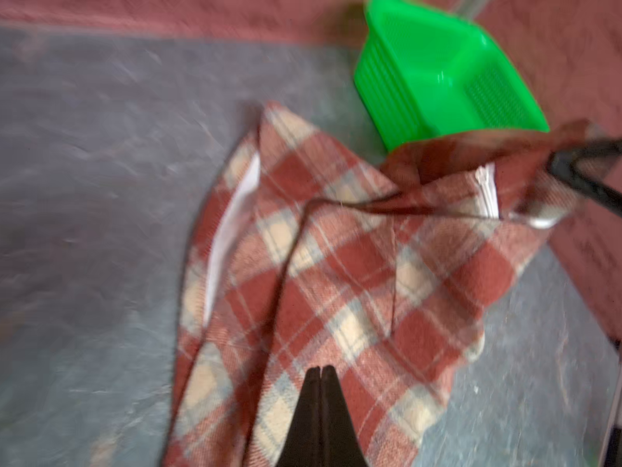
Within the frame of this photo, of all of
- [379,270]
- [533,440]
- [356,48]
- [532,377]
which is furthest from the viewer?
[356,48]

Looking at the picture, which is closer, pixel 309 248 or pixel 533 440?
pixel 309 248

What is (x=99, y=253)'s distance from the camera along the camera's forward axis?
0.705ft

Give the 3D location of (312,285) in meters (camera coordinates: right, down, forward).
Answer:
(0.002, 0.045, 0.248)

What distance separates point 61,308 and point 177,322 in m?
0.075

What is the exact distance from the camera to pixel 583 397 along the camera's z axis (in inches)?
15.54

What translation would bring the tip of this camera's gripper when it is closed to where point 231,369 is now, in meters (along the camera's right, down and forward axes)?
(-0.067, 0.052, 0.121)

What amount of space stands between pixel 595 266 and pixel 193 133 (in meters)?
0.770

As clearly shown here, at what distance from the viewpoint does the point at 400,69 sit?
32.3cm

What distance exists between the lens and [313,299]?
243 millimetres

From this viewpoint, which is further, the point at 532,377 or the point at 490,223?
the point at 532,377

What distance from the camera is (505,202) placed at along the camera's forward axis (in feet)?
0.651

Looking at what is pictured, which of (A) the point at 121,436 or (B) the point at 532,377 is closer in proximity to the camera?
(A) the point at 121,436

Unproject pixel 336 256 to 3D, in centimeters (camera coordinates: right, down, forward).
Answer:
(2.6, 2.1, 26.2)

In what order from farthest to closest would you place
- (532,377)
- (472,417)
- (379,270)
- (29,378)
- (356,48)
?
(356,48) → (532,377) → (472,417) → (379,270) → (29,378)

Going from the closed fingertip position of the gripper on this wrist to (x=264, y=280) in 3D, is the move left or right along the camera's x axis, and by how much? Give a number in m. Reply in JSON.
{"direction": "left", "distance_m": 0.045}

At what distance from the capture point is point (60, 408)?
0.580 ft

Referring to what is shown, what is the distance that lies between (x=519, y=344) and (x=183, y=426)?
444 mm

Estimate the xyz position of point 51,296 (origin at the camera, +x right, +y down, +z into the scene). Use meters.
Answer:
(-0.185, 0.042, 0.194)

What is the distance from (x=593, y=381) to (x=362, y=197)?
1.690 ft

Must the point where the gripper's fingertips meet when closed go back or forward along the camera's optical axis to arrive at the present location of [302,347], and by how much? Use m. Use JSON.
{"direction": "forward", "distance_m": 0.130}

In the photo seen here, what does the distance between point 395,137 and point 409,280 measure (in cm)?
21.5

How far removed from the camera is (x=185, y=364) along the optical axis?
0.209 meters

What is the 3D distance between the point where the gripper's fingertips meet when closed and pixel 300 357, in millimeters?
135

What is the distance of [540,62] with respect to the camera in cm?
49.7

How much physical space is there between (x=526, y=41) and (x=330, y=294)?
2.087 ft

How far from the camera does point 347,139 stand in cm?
38.2
